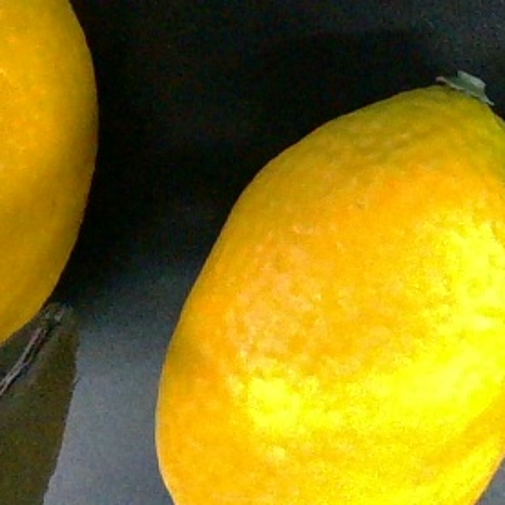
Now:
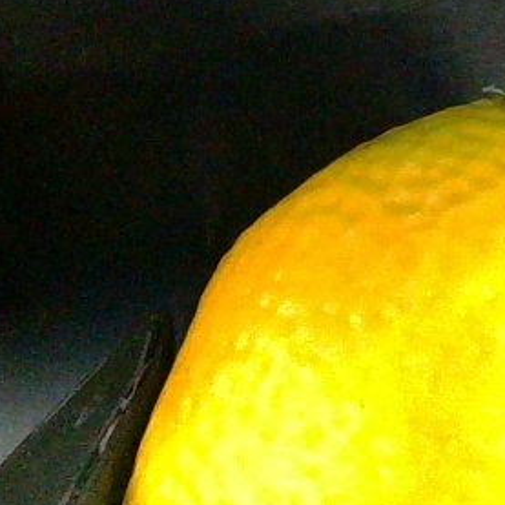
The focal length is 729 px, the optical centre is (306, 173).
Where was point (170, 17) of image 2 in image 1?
out of view
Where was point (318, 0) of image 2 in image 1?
out of view
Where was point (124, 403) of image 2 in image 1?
on the gripper
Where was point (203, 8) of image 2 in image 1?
out of view
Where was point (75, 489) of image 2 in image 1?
on the gripper
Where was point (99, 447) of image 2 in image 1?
on the gripper
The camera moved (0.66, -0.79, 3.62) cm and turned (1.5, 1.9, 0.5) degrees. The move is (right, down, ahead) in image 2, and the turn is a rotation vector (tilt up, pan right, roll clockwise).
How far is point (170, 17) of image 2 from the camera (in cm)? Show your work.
In image 1: out of view, so can't triangulate
Depth ≈ 12.1 cm
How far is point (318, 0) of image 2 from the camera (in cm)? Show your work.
In image 1: out of view, so can't triangulate
Depth ≈ 12.1 cm
